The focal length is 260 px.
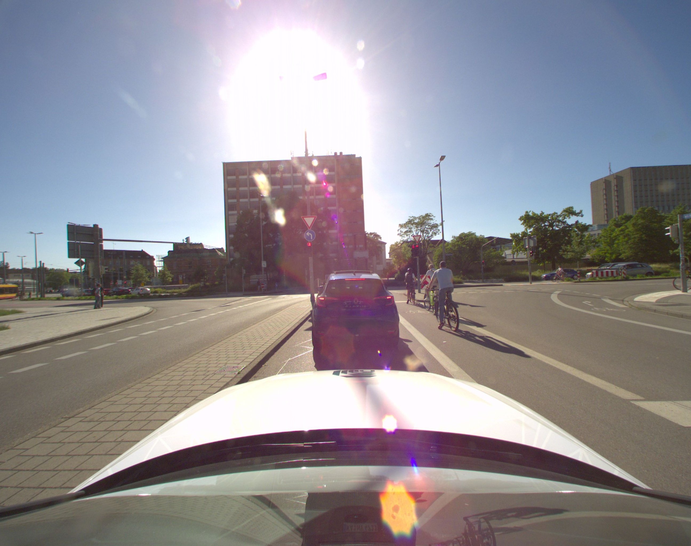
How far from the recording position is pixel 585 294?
13285mm

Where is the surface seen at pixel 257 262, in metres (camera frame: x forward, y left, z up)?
(52.15, 18.72, 1.87)

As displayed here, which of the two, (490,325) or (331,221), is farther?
(331,221)

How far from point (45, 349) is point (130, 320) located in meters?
5.34

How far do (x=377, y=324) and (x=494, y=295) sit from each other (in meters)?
12.2

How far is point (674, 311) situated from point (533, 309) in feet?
11.9

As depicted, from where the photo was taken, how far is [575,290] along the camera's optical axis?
47.9ft

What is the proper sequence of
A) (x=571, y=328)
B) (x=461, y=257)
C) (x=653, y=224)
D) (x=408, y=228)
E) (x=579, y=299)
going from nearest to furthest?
(x=571, y=328) < (x=579, y=299) < (x=461, y=257) < (x=653, y=224) < (x=408, y=228)

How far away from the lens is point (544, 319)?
26.1ft

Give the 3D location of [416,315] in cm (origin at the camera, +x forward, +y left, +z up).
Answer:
(919, -237, -154)

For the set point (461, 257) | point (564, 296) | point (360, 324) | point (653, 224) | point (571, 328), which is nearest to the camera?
point (360, 324)

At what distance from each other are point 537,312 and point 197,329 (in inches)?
448

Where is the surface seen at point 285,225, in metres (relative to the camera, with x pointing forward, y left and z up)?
(50.67, 12.79, 8.98)

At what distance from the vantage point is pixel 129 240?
21457mm

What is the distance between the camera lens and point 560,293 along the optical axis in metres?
14.0

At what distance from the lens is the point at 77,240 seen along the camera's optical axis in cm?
1859

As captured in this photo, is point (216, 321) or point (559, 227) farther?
point (559, 227)

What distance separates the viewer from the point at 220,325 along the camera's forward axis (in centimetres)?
823

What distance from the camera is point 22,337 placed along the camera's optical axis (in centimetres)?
807

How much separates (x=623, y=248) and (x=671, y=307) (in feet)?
223

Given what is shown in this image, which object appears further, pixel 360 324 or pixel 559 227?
pixel 559 227

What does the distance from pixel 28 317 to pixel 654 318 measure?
2895cm

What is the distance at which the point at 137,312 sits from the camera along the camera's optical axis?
45.4 feet
